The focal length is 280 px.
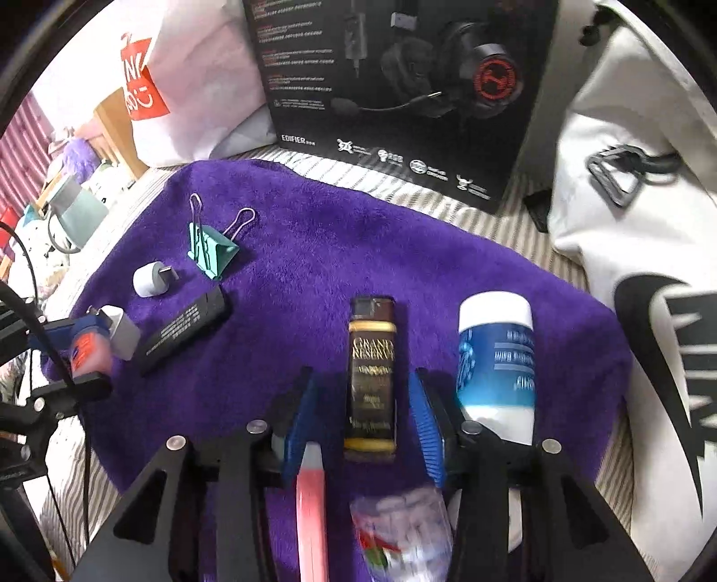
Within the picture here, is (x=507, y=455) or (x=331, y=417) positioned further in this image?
(x=331, y=417)

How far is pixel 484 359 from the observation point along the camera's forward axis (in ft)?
0.318

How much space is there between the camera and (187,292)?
15.8 cm

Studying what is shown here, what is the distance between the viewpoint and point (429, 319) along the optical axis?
13.7 cm

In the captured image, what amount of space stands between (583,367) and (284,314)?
158 mm

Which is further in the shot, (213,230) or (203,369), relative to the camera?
(213,230)

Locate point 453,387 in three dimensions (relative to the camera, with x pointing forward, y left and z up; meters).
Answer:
(0.122, -0.042, -0.039)

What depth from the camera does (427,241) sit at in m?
0.132

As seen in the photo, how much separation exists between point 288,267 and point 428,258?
8.1 cm

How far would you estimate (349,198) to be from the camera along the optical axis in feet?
0.462

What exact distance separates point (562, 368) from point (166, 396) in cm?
21.7

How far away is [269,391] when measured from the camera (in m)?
0.128

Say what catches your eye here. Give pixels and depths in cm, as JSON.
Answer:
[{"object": "blue-white bottle", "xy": [495, 358], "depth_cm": 9.6}, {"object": "brown bar", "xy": [372, 376], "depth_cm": 11.9}]

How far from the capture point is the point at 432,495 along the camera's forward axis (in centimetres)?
8.3

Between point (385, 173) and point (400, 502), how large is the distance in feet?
0.697

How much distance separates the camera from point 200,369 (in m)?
0.134

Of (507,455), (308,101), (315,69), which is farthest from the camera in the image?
(308,101)

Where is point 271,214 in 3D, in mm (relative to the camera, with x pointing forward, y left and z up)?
(170, 62, 60)
